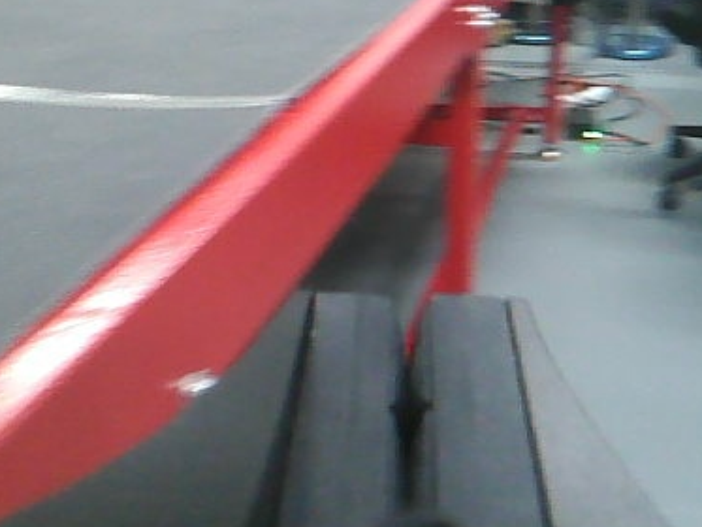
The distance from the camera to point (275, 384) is 9.9 centimeters.
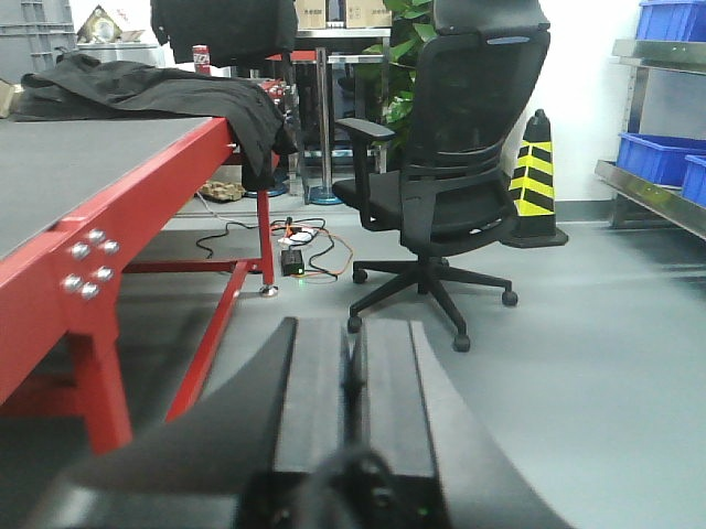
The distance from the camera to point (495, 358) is 169.1 centimeters.
